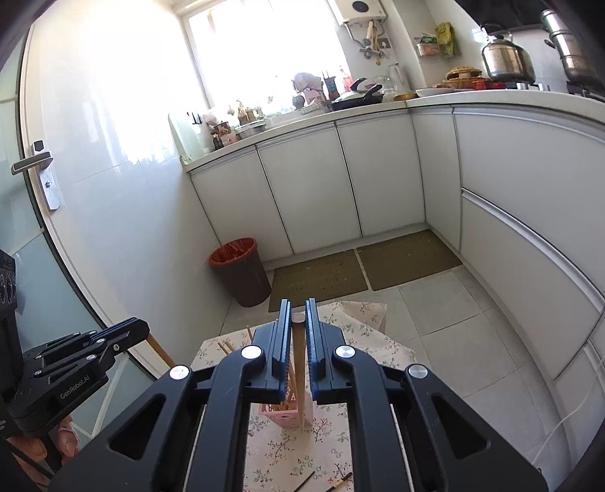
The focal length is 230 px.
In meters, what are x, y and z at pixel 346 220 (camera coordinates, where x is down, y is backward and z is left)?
(-0.159, -1.254, -0.264)

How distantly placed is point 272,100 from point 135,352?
1705 mm

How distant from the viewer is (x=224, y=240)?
132.1 cm

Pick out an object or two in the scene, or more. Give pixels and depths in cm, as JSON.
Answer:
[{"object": "pink basket", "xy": [289, 416], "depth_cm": 33.9}]

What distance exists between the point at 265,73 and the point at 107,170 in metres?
1.392

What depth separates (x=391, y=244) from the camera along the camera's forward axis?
1283mm

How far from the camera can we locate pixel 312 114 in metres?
1.347

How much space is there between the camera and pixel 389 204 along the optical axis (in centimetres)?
119.3

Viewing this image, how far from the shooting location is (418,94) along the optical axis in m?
0.995

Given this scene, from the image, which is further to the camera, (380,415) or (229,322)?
(229,322)

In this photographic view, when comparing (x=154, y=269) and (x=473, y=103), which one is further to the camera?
(x=154, y=269)

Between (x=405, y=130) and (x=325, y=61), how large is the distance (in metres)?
0.901

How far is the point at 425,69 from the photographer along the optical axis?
3.130 ft

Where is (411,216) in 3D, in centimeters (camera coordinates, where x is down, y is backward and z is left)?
(-19.1, -122.7, -65.2)

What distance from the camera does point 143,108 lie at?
75.3 cm

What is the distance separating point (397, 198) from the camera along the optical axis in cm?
117.2

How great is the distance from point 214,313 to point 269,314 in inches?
11.00
